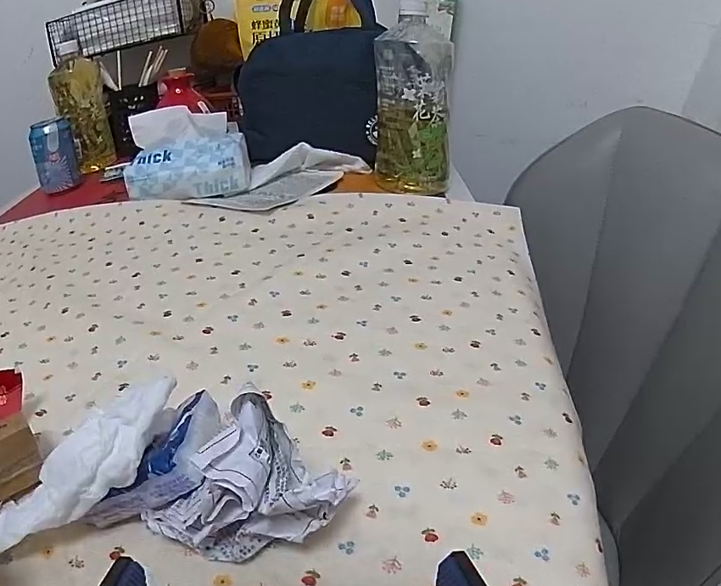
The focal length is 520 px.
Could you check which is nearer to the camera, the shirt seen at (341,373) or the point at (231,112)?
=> not in this picture
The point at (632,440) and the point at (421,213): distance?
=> 0.353 m
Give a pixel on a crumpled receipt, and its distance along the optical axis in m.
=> (254,486), 0.175 m
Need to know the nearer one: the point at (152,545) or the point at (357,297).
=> the point at (152,545)
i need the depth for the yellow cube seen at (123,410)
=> not in frame
